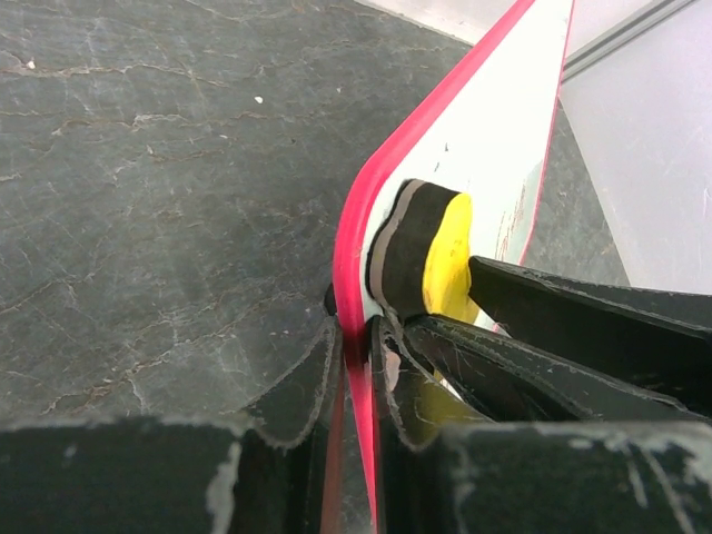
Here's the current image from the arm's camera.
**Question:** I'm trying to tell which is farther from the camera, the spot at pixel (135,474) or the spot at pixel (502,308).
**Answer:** The spot at pixel (502,308)

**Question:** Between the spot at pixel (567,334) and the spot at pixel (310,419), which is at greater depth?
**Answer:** The spot at pixel (567,334)

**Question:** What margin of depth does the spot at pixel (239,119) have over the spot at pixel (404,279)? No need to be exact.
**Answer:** 25 centimeters

